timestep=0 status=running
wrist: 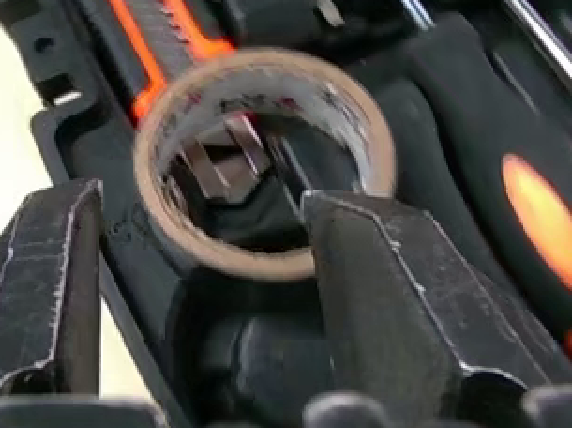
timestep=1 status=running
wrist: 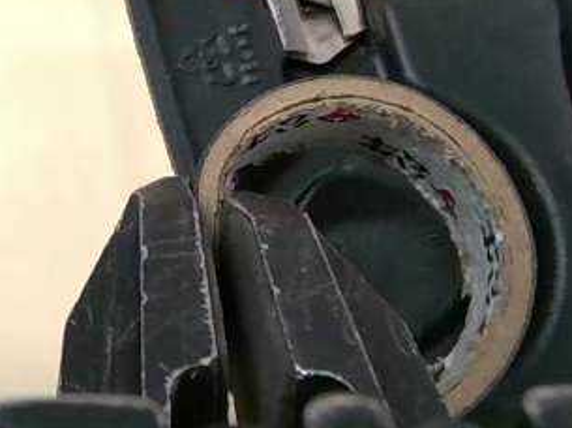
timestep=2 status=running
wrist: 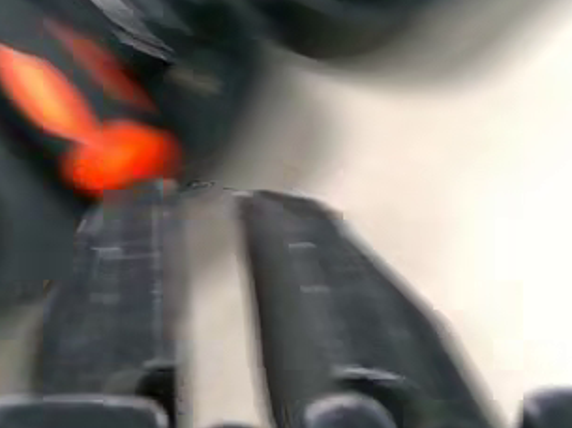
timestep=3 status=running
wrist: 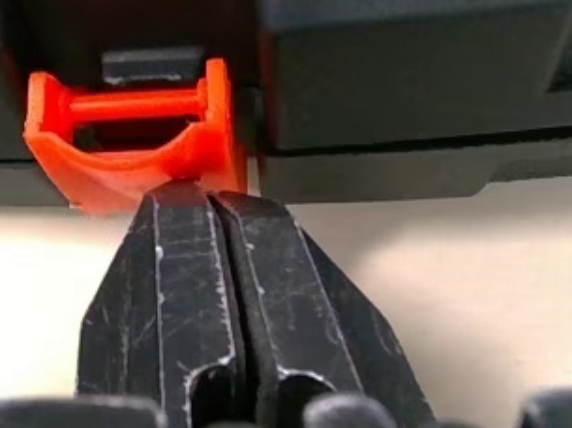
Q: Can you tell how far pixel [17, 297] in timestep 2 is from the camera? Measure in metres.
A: I'd estimate 0.151 metres.
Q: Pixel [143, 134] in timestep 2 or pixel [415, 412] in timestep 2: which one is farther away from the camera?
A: The farther one is pixel [143, 134] in timestep 2.
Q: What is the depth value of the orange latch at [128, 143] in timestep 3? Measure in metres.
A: About 0.105 metres from the camera.
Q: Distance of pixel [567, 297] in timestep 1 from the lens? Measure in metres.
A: I'd estimate 0.136 metres.
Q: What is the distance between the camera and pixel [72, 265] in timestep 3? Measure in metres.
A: Around 0.143 metres.
